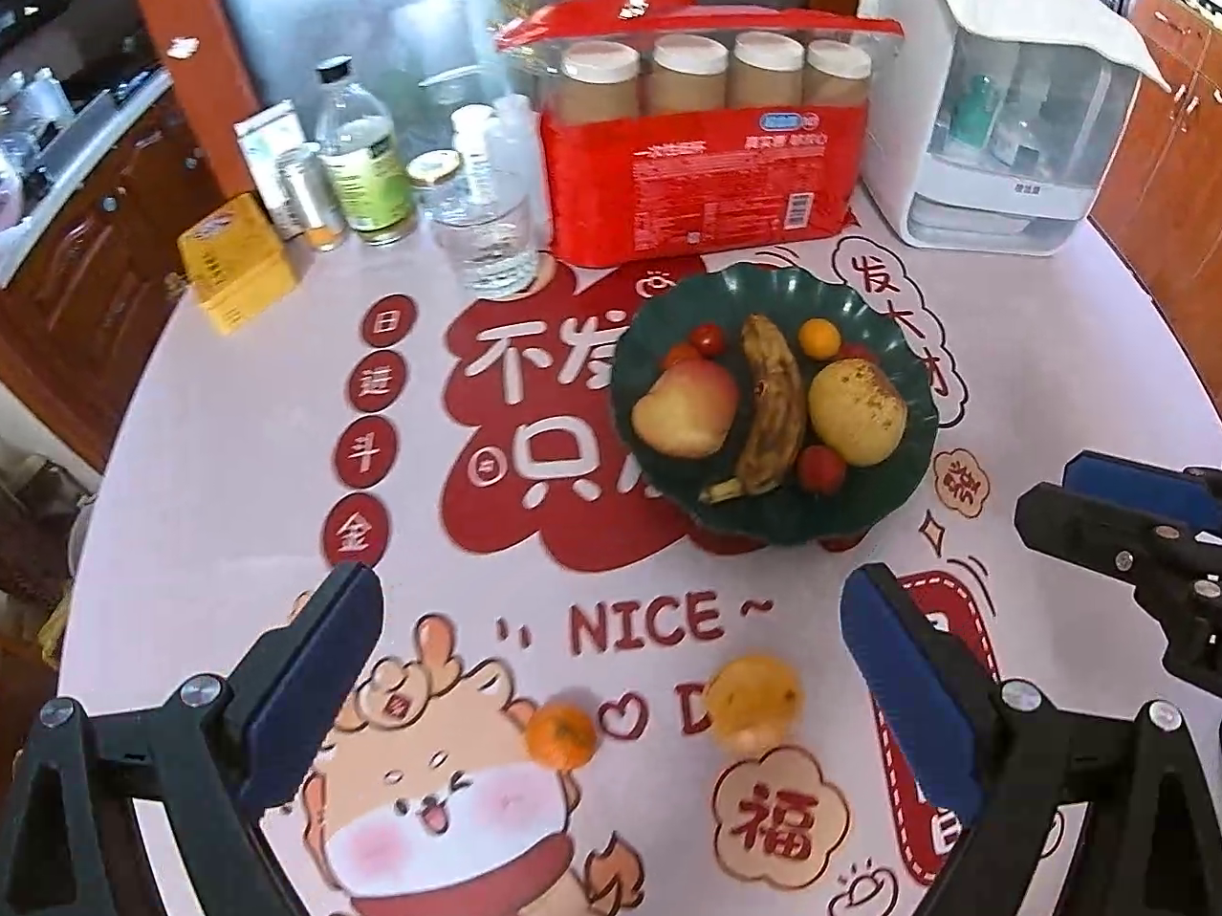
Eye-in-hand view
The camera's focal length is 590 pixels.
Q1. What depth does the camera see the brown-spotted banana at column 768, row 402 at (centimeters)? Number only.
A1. 37.7

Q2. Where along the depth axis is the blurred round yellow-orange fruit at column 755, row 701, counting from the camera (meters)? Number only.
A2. 0.263

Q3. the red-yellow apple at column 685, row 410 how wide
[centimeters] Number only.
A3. 5.7

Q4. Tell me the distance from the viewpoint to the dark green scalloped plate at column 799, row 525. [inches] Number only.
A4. 13.7

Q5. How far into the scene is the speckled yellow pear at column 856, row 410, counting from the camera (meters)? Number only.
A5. 0.347

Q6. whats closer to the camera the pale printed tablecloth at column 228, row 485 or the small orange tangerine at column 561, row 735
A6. small orange tangerine

